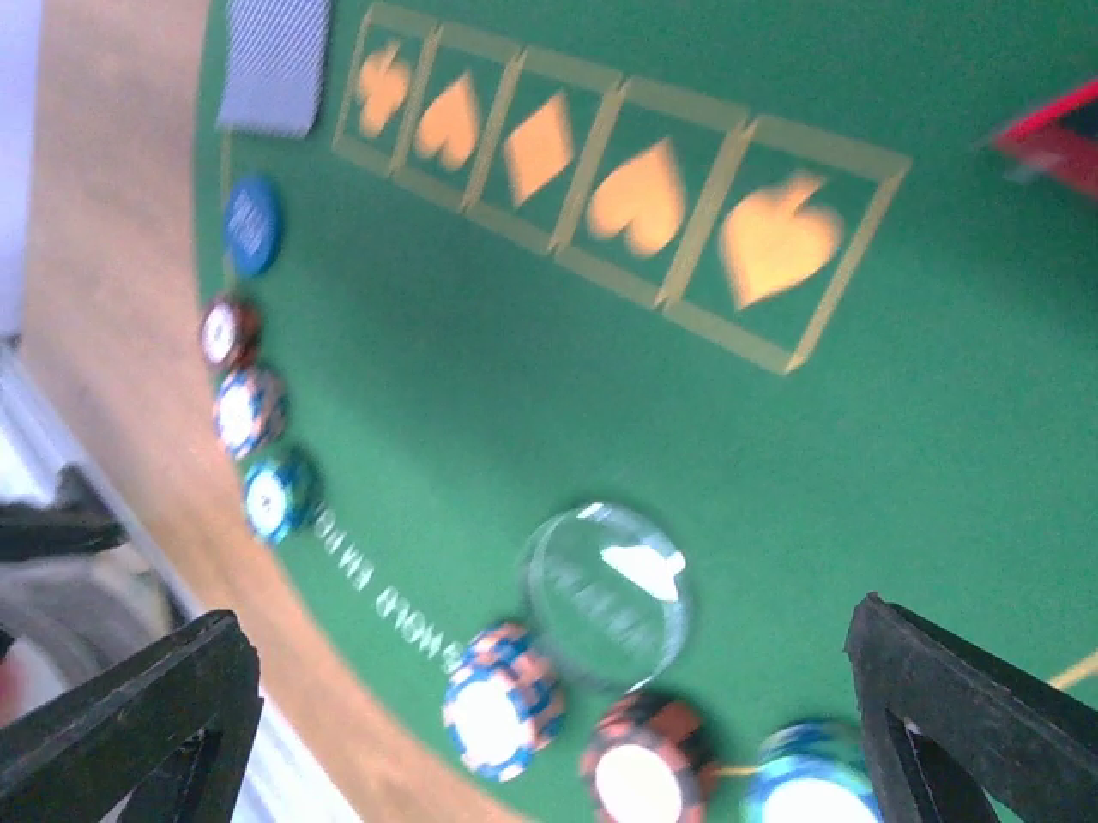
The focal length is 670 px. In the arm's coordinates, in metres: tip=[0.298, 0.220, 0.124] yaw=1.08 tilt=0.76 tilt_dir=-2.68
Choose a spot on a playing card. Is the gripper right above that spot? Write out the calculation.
Playing card: pixel (277, 35)
Spot straight below the gripper: (805, 517)
Offset right in the picture ≈ -0.237 m
Offset up in the picture ≈ 0.202 m
Picture right, in the arm's axes = (cos(yaw), sin(yaw)) = (cos(1.08), sin(1.08)) = (0.471, 0.882)
Picture up, in the arm's axes = (-sin(yaw), cos(yaw)) = (-0.882, 0.471)
Move = offset right * picture right + offset up * picture up = -0.237 * (0.471, 0.882) + 0.202 * (-0.882, 0.471) = (-0.290, -0.114) m
Goal = tip + move = (0.298, 0.220) + (-0.290, -0.114) = (0.008, 0.106) m
Distance to move = sqrt((-0.290)^2 + (-0.114)^2) = 0.312 m
Lined up (within 0.02 m)? 0.312 >= 0.02, so no
